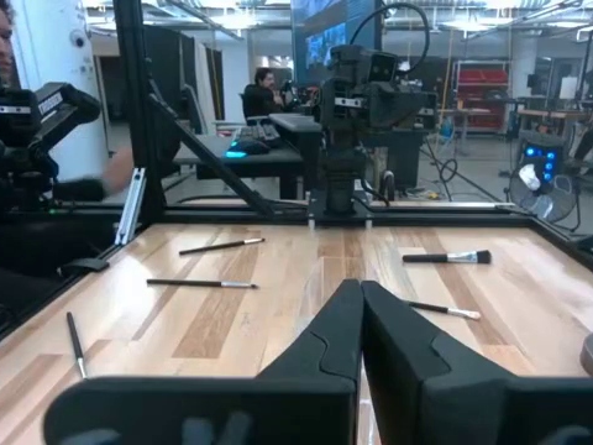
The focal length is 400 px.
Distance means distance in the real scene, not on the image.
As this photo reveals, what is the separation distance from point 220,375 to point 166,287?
0.668 feet

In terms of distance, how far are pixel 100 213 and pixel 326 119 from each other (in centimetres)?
51.1

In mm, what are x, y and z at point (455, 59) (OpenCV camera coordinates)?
(1747, -1787, 4304)

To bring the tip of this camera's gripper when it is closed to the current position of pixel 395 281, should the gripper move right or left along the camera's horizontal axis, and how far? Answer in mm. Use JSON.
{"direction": "right", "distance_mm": 118}

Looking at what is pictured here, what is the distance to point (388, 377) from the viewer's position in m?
0.075

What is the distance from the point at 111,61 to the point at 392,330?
212.25 inches

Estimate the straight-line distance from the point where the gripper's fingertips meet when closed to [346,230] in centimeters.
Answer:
62.4

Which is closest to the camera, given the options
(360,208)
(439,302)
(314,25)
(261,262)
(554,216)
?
(439,302)

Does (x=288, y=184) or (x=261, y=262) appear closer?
(x=261, y=262)

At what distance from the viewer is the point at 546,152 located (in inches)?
138.61

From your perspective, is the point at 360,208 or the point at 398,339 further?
the point at 360,208

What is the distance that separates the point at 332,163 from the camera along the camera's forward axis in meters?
0.714

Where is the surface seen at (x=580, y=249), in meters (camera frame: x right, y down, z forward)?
(0.437, 0.041, 0.588)

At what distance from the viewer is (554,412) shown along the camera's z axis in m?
0.035

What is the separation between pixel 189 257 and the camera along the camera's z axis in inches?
24.64

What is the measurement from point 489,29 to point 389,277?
4.673 metres

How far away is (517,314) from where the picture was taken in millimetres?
451

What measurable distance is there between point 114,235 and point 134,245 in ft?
0.379

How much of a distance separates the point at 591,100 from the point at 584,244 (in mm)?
4370

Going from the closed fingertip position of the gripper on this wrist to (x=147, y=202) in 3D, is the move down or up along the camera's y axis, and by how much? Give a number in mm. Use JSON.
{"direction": "up", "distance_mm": 57}

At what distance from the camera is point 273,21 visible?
4661 millimetres

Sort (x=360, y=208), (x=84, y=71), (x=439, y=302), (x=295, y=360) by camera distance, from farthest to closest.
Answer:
(x=84, y=71) > (x=360, y=208) > (x=439, y=302) > (x=295, y=360)

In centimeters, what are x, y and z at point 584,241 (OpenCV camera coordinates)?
(44.5, 3.0, 58.8)

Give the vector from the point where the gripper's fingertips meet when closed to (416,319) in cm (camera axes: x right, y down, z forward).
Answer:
(0.7, 0.0, -2.9)

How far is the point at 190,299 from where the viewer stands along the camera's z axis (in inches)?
19.85

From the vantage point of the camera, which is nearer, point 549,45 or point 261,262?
point 261,262

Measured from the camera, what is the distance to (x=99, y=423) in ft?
0.125
